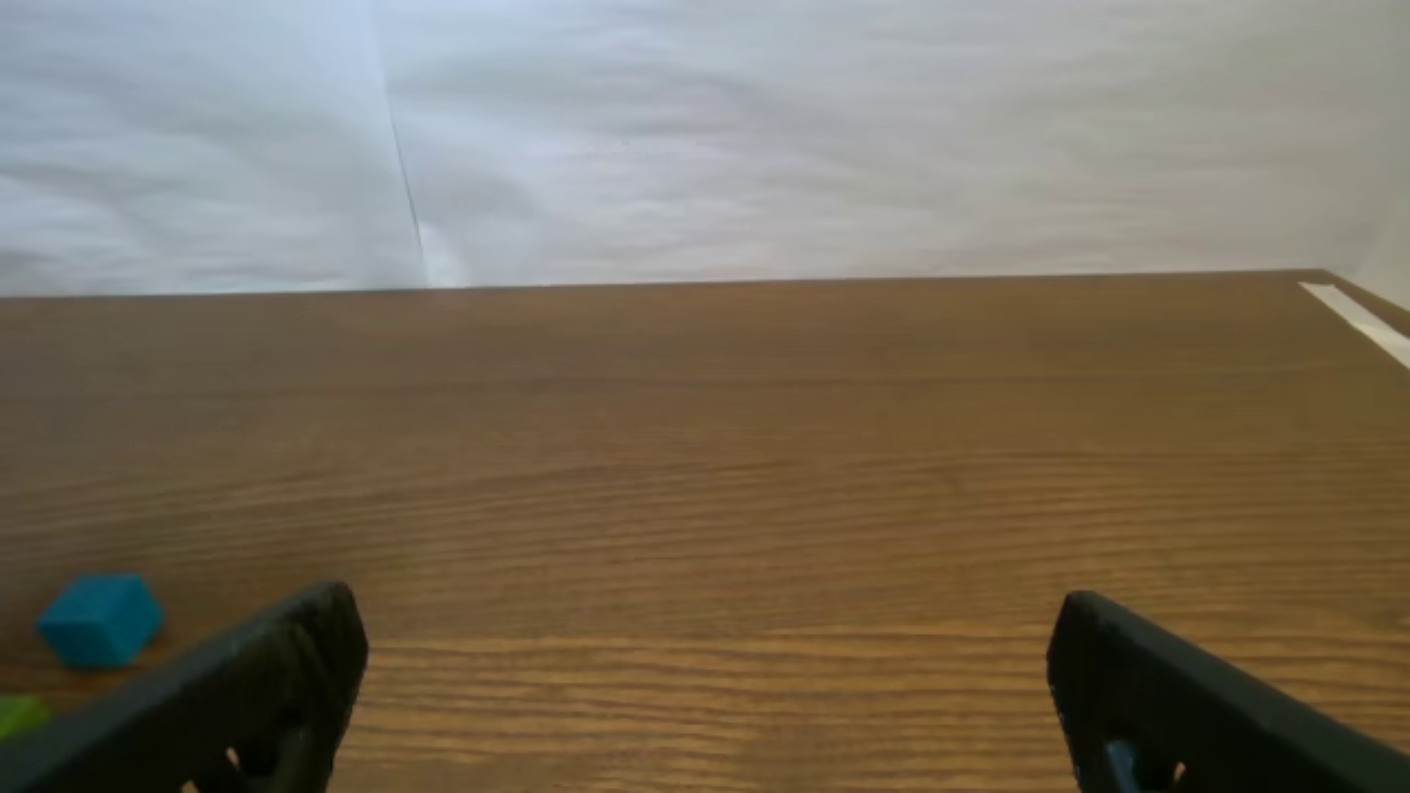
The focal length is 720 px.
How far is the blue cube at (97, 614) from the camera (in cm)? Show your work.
Real span ~ 4.1 cm
Endpoints: (68, 585), (138, 656)
Span in the image = sqrt((138 - 68)**2 + (656 - 585)**2) = 100 px
Depth = focal length * real span / span in the image = 720 * 4.1 / 100 = 29.5 cm
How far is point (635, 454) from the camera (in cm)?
42.7
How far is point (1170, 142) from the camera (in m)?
0.583
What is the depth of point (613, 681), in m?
0.295
